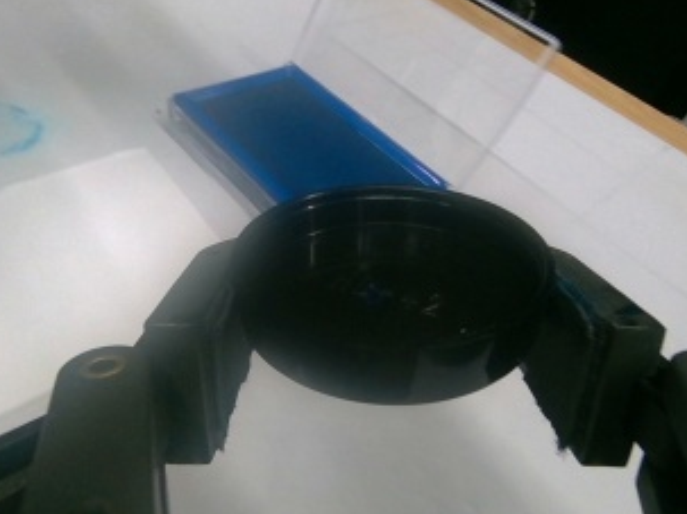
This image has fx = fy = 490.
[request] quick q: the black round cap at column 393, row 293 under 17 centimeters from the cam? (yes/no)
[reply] yes
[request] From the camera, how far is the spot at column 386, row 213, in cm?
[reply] around 9.5 centimeters
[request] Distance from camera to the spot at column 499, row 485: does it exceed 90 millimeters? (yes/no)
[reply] yes
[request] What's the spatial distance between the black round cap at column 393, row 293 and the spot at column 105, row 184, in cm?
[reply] around 19.3 centimeters
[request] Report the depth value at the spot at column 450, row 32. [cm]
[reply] around 43.0 centimeters
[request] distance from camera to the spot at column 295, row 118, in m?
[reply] around 0.273 meters
